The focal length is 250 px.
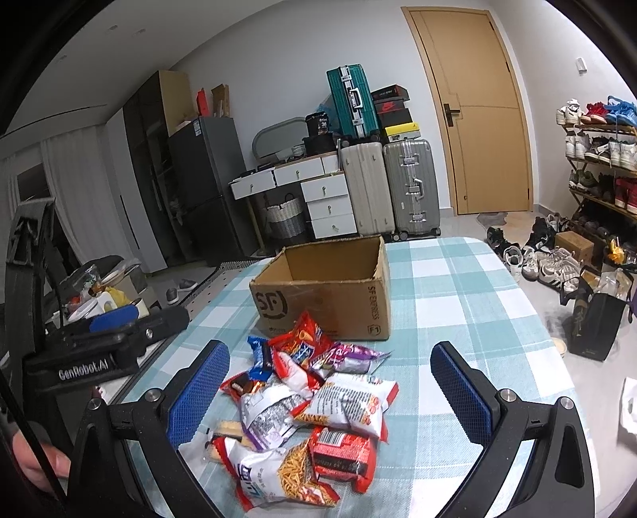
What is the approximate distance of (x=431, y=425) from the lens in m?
0.20

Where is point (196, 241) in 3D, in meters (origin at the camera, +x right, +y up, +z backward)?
(-1.413, 0.370, -2.306)

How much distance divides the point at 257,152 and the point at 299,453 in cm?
244.9

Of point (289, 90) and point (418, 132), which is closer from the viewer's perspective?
point (418, 132)

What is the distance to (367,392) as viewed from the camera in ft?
0.71

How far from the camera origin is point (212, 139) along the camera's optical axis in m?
1.74

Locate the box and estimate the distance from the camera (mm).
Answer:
[331,295], 317 mm

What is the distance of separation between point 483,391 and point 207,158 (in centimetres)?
228.2

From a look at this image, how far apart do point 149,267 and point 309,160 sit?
8.591 feet

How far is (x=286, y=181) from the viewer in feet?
5.85

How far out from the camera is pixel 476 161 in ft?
5.76

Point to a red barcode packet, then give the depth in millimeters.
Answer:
[342,450], 179 millimeters

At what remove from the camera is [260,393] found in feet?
0.77

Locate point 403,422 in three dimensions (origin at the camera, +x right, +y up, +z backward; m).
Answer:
(0.078, -0.154, -0.217)

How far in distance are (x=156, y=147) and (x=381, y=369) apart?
114.65 inches

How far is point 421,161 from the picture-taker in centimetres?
147.6

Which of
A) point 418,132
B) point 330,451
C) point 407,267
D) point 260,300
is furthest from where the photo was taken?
point 418,132

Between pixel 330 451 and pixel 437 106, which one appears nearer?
pixel 330 451

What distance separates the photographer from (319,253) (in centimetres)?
46.2
